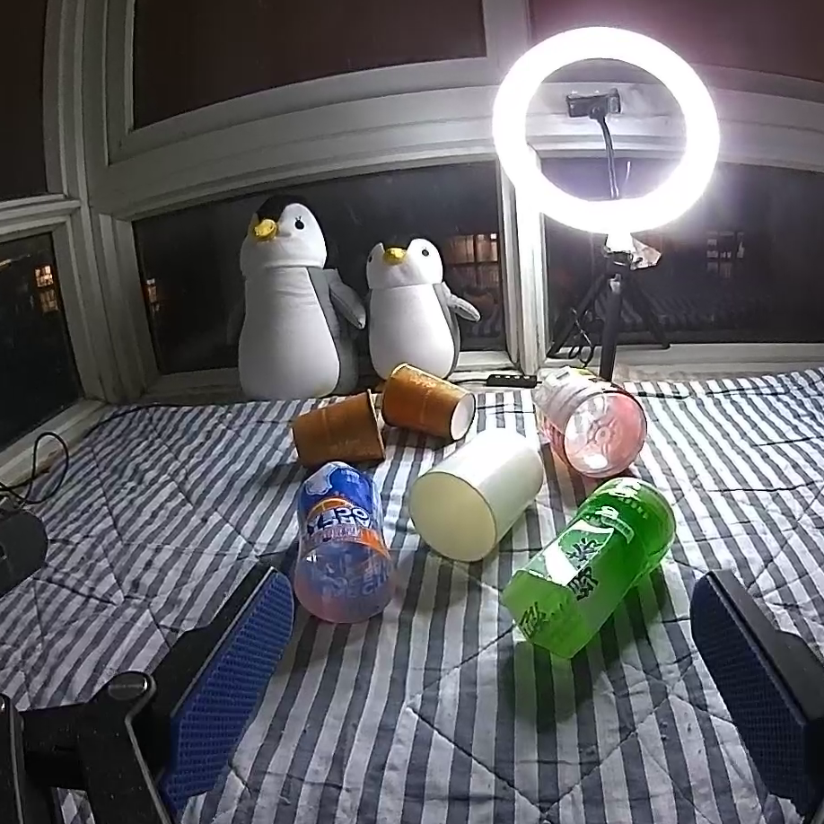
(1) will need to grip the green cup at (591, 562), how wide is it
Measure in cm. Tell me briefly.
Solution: Side to side, the width of the green cup at (591, 562) is about 5.6 cm.
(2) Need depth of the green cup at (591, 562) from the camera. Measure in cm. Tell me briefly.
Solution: The green cup at (591, 562) appears at a camera distance of 30.6 cm.
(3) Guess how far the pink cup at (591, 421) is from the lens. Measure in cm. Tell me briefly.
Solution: Looking through the camera, the pink cup at (591, 421) is about 48.2 cm away.
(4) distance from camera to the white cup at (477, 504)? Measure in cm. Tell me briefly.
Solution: Seen from the camera, the white cup at (477, 504) lies at a depth of 38.2 cm.
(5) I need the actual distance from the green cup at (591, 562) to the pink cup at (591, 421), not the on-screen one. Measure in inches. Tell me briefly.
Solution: Between the green cup at (591, 562) and the pink cup at (591, 421), the distance is 7.7 in.
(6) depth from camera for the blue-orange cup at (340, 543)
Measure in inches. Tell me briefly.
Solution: The depth of the blue-orange cup at (340, 543) is 13.0 in.
